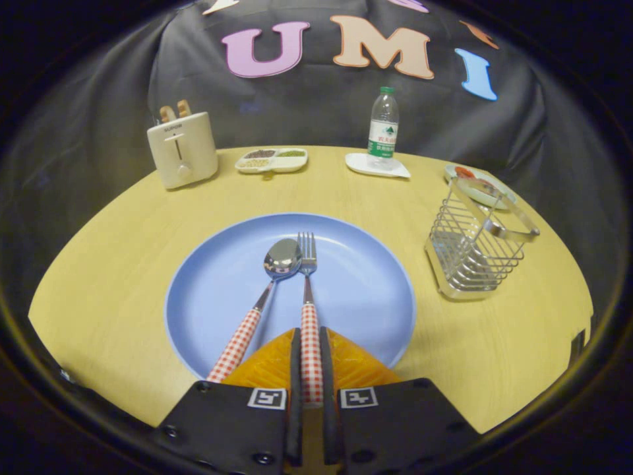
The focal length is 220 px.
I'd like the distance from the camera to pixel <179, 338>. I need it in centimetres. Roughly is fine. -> 12
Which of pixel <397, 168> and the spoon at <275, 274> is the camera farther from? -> pixel <397, 168>
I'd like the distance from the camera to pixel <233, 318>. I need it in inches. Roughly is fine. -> 6
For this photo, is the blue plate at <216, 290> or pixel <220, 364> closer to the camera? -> pixel <220, 364>
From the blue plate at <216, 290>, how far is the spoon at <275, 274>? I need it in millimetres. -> 59
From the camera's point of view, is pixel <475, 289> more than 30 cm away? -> no
